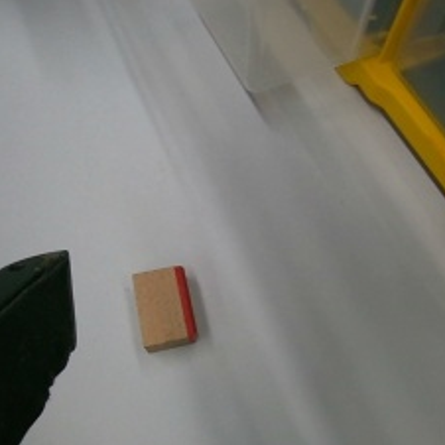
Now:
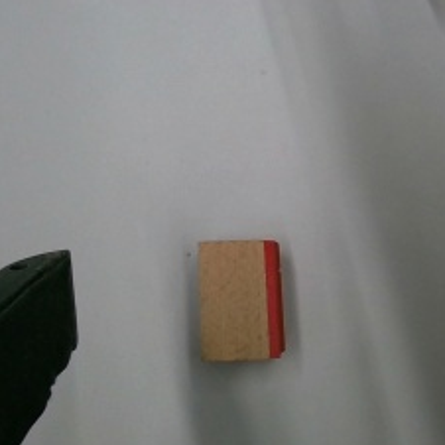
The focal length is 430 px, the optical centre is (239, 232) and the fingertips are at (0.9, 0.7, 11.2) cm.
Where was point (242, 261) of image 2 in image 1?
[161, 281]
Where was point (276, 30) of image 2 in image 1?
[167, 143]
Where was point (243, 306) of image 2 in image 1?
[166, 308]
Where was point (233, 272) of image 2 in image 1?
[157, 289]
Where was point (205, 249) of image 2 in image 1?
[137, 277]
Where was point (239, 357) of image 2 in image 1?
[168, 339]
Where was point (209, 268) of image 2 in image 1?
[141, 289]
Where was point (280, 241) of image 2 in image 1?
[185, 266]
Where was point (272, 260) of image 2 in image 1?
[181, 277]
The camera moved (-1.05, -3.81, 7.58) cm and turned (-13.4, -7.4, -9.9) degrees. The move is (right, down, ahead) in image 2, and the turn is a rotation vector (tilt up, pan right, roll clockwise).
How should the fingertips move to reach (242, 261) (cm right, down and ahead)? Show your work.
In image 1: (161, 281)
Lens distortion: small
Corrected for the turn = (161, 281) rotated by (13.4, 7.4, 9.9) degrees = (219, 171)
Parallax in y = 171 - 261 = -90 px
Pixels from centre = 171 - 232 = -61 px
Depth = (focal length * move down - pixels from centre * move ahead) / parallax = (430 * (-3.81) - (-61) * 7.58) / (-90) = (-1638.3 - (-462.38)) / (-90) = -1175.92 / (-90) = 13.1 cm
Right of the camera = (x - centre x) * depth / focal length = (242 - 239) * 13.1 / 430 = 0.1 cm
Down from the camera = (y - centre y) * depth / focal length = (261 - 232) * 13.1 / 430 = 0.9 cm
Offset = (right, down, depth) - fingertips = (0.1, 0.9, 13.1) - (0.9, 0.7, 11.2) = (-0.8, 0.2, 1.9) cm
Between the fingers? no
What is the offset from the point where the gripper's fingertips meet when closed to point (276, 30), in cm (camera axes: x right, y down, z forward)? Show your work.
In image 1: (167, 143)
Lens distortion: small
Corrected for the turn = (167, 143) rotated by (13.4, 7.4, 9.9) degrees = (246, 25)
Parallax in x = 246 - 276 = -30 px
Pixels from centre = 246 - 239 = 7 px
Depth = (focal length * move right - pixels from centre * move ahead) / parallax = (430 * (-1.05) - 7 * 7.58) / (-30) = (-451.5 - 53.06) / (-30) = -504.56 / (-30) = 16.8 cm
Right of the camera = (x - centre x) * depth / focal length = (276 - 239) * 16.8 / 430 = 1.4 cm
Down from the camera = (y - centre y) * depth / focal length = (30 - 232) * 16.8 / 430 = -7.9 cm
Offset = (right, down, depth) - fingertips = (1.4, -7.9, 16.8) - (0.9, 0.7, 11.2) = (0.5, -8.6, 5.6) cm
Between the fingers? no
